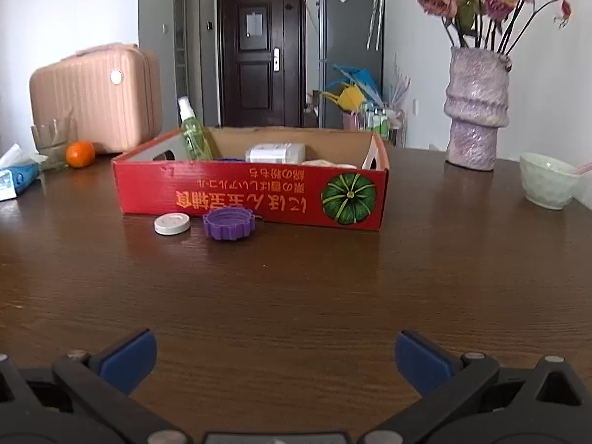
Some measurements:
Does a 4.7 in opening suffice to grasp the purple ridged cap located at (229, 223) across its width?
yep

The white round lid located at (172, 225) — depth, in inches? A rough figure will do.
16 in

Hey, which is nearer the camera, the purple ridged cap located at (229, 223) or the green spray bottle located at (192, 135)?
the purple ridged cap

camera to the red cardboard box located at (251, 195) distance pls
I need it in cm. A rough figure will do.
41 cm

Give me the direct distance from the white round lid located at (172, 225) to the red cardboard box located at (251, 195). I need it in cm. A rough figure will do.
9 cm

